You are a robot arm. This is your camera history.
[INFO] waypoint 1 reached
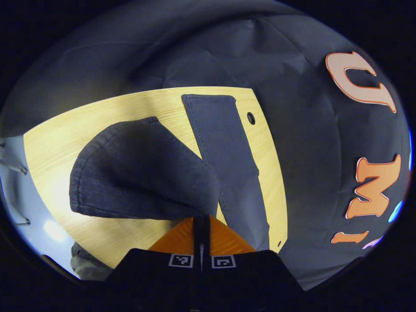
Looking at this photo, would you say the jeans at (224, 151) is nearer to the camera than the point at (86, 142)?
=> no
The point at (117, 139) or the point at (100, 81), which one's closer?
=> the point at (117, 139)
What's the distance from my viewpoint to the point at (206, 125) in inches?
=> 14 inches
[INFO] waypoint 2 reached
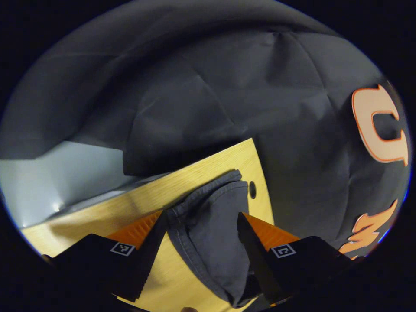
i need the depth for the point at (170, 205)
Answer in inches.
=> 6 inches
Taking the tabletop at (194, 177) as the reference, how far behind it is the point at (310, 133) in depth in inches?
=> 7 inches
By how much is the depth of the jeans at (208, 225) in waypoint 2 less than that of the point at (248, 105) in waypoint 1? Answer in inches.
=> 15 inches
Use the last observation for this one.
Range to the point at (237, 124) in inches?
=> 21 inches
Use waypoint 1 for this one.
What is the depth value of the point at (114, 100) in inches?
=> 8 inches
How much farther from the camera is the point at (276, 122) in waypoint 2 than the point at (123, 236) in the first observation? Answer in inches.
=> 11 inches
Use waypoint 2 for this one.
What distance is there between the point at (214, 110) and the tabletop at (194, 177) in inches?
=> 16 inches
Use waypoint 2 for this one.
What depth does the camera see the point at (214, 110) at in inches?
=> 20 inches
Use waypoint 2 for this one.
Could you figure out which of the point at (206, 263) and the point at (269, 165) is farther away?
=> the point at (269, 165)
